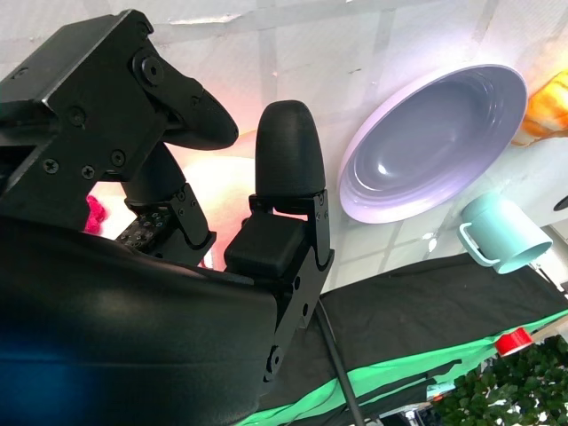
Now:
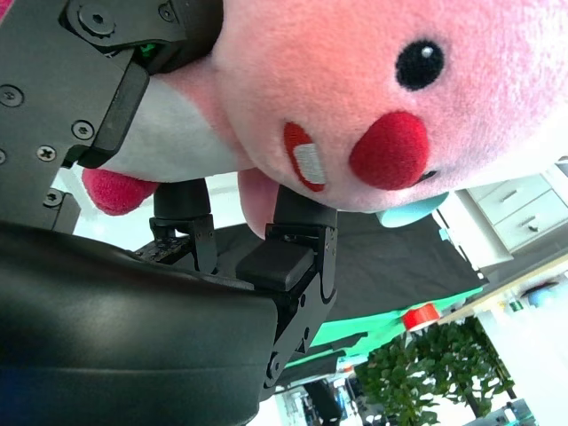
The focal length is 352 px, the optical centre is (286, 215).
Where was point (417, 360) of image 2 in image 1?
[497, 387]
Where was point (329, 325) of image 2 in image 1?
[427, 355]
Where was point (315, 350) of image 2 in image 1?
[409, 379]
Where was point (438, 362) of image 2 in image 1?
[522, 388]
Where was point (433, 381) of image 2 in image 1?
[518, 409]
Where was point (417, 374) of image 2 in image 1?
[499, 402]
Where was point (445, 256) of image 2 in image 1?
[528, 281]
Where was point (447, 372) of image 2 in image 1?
[534, 398]
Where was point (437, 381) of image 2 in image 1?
[522, 409]
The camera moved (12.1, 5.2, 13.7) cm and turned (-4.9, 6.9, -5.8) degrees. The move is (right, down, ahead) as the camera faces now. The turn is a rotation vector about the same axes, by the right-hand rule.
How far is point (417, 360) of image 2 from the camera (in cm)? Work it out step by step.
Same point in image 1: (497, 387)
Lens distortion: small
With the camera's turn undone = (497, 387) rotated by (4.9, -6.9, 5.8) degrees = (422, 359)
Shift in x = 422 - 417 = 5 px, too small to triangulate
Depth by eye ≈ 403.8 cm
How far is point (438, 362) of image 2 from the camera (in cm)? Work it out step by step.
Same point in image 1: (522, 388)
Lens distortion: small
With the camera's turn undone = (522, 388) rotated by (4.9, -6.9, 5.8) degrees = (443, 361)
Shift in x = 443 - 438 = 5 px, too small to triangulate
Depth by eye ≈ 393.3 cm
